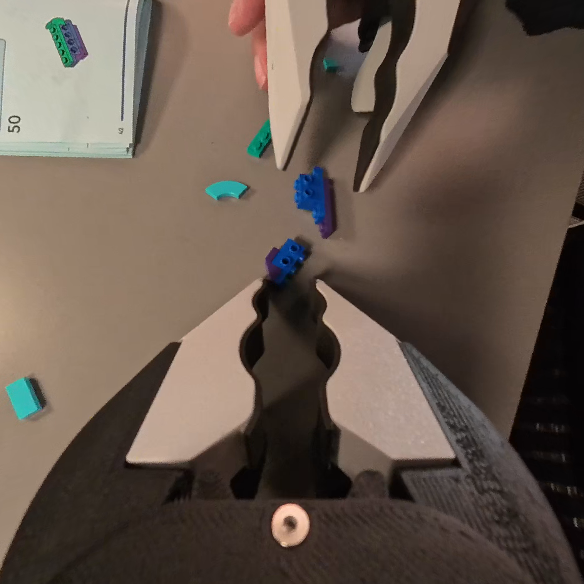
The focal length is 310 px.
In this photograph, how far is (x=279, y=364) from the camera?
14.3cm

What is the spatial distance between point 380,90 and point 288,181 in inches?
2.35

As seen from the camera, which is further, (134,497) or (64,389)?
(64,389)

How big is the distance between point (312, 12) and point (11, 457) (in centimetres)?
20.9

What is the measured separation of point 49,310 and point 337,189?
15.7 centimetres

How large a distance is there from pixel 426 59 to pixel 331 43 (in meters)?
0.106

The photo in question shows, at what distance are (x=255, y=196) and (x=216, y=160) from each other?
0.103 feet

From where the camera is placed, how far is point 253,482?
0.124 metres

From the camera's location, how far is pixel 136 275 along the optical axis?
0.153 meters

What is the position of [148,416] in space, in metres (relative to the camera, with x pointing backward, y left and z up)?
(-0.070, 0.033, -0.029)

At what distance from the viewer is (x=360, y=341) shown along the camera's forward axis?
0.312 feet

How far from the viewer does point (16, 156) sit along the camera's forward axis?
0.564 ft

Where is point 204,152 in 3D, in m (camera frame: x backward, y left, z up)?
(-0.181, 0.049, 0.077)

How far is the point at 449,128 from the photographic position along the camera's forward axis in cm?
19.8

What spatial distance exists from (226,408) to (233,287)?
0.088 metres

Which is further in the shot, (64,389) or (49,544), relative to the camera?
(64,389)

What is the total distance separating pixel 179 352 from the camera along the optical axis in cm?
9.0

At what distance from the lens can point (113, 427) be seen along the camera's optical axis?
0.222ft

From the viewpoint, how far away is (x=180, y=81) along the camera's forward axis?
19.7 cm

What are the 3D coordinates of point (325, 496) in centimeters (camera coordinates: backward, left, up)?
(-12.4, -1.4, -8.6)
